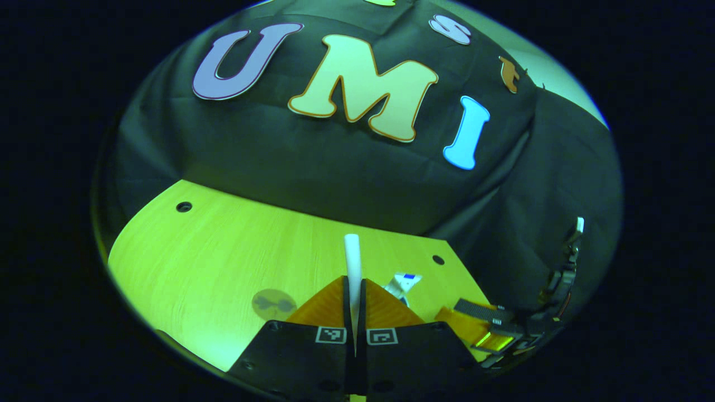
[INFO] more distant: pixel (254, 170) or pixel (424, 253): pixel (424, 253)
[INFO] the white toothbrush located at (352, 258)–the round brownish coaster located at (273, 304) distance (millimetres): 263
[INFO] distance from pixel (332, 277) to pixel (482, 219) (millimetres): 722
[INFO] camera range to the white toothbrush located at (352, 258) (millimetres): 136
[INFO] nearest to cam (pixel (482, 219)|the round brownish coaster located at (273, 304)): round brownish coaster located at (273, 304)
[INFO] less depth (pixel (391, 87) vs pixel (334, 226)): pixel (391, 87)
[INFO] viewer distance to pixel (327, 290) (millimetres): 115
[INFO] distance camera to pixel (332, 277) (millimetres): 389
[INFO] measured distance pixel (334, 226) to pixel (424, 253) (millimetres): 348
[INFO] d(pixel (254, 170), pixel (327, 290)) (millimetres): 449
